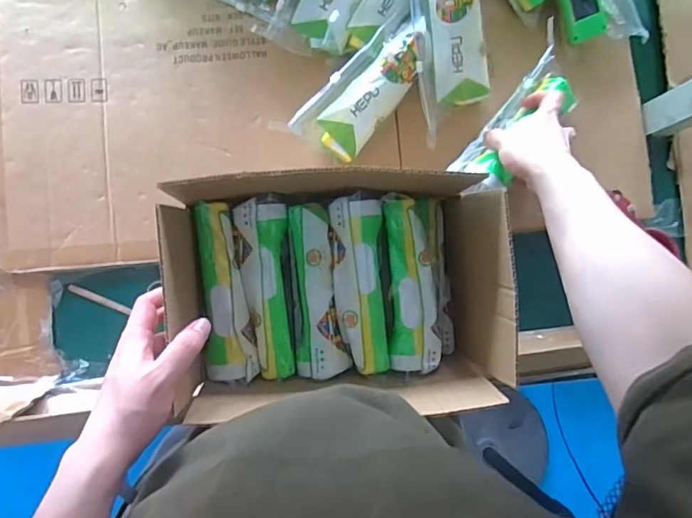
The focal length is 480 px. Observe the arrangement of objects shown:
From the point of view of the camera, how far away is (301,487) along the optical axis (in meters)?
0.263

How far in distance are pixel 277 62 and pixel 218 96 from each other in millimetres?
80

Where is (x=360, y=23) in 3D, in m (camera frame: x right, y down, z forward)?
(0.016, -0.261, 0.532)

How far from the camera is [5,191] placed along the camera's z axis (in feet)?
1.739

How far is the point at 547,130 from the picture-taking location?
19.43 inches

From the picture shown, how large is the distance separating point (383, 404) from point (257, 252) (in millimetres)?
181

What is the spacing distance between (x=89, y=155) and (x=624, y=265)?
546 millimetres

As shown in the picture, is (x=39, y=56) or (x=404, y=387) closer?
(x=404, y=387)

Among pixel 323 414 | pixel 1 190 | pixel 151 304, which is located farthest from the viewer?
pixel 1 190

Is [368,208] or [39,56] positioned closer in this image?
[368,208]

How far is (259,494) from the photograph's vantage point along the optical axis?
0.256 meters

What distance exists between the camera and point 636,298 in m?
0.324

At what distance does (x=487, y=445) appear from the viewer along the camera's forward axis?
125.8 cm

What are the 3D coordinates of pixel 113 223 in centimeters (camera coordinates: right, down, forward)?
(-26.6, -4.1, 55.2)

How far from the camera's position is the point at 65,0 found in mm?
561

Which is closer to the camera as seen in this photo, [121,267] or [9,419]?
[9,419]

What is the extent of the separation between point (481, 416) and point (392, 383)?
3.000 feet

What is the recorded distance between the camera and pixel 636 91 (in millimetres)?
596

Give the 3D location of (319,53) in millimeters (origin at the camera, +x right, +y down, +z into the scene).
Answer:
(-31, -244, 569)

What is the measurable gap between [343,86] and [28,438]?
47.4 cm

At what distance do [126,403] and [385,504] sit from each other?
0.205 m

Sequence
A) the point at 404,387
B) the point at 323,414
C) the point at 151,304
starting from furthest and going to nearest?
1. the point at 404,387
2. the point at 151,304
3. the point at 323,414

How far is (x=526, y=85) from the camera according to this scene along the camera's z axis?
1.804 ft
